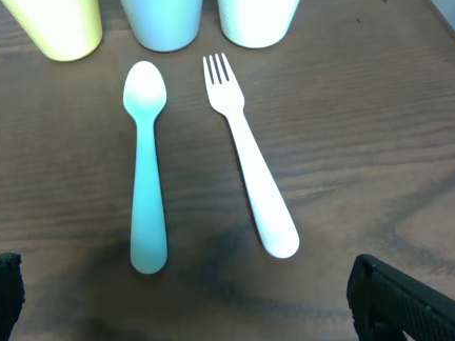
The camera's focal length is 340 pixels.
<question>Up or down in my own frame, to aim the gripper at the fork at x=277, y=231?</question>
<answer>down</answer>
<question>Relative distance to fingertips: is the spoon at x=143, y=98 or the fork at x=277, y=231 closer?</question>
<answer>the fork</answer>
